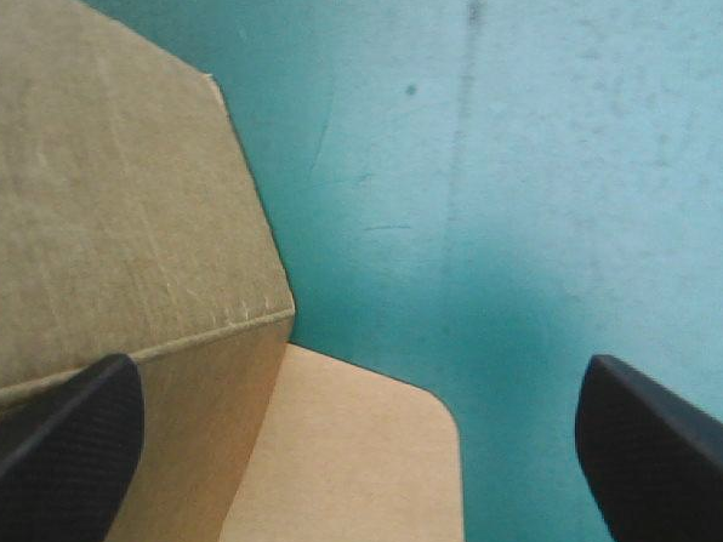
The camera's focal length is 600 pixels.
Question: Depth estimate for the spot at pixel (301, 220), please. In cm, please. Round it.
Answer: It's about 24 cm away.

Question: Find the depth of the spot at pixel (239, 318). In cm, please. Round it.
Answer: I'd say 18 cm.

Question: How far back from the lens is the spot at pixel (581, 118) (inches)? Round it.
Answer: Estimated at 9 in.

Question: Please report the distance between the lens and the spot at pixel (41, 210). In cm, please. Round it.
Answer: 12 cm.

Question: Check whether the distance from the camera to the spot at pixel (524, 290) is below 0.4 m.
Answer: Yep.

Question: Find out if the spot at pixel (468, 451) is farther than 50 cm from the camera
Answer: Nope.

